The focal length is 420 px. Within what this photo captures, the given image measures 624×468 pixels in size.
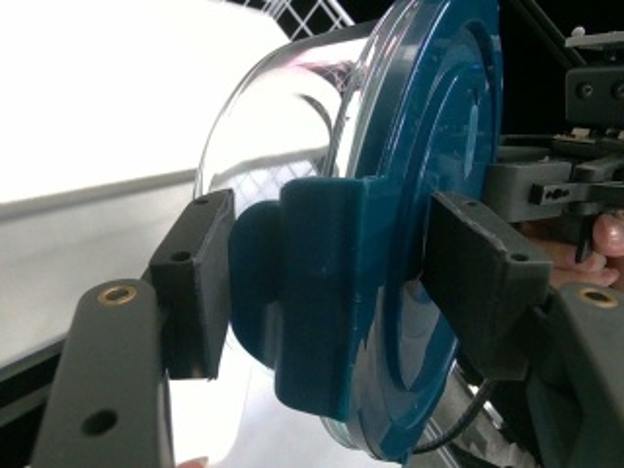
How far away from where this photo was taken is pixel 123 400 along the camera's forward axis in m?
0.053

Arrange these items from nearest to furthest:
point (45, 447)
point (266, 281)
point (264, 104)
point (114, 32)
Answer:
point (45, 447) → point (266, 281) → point (264, 104) → point (114, 32)

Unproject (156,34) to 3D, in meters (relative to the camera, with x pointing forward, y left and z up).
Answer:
(0.586, 0.217, 0.280)

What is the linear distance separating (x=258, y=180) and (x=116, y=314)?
0.065 meters

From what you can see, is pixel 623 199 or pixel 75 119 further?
pixel 75 119

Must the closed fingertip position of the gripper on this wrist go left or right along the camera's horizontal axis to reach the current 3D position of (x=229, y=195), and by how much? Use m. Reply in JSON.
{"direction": "left", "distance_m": 0.024}

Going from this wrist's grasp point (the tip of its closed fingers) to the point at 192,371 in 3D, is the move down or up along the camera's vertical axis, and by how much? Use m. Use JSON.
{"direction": "down", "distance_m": 0.031}

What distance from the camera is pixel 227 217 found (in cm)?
10.0

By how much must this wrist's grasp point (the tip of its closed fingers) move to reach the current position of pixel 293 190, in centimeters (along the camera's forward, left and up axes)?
(-1.9, 0.7, 0.5)

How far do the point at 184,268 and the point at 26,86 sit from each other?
0.438 meters

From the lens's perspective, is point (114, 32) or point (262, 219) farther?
point (114, 32)

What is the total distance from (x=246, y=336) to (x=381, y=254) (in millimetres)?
42

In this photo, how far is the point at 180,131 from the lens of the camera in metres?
0.509

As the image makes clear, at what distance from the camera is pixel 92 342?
0.062m

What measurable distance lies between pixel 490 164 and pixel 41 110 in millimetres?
411

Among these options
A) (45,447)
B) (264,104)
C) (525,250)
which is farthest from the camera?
(264,104)

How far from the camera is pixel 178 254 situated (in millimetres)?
80

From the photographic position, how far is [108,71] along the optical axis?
0.483 metres

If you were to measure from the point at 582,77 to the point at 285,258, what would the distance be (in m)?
0.223

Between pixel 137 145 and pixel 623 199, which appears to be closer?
pixel 623 199

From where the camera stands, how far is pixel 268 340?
0.107 m

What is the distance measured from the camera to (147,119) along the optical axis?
0.483 m

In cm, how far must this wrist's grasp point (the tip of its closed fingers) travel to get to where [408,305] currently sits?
3.8

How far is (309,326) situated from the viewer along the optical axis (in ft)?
0.308

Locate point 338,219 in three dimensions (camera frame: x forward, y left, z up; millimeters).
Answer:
(87, -5, 3)

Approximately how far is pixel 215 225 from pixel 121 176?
37.4cm

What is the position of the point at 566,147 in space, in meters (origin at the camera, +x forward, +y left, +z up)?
(0.237, -0.141, 0.048)
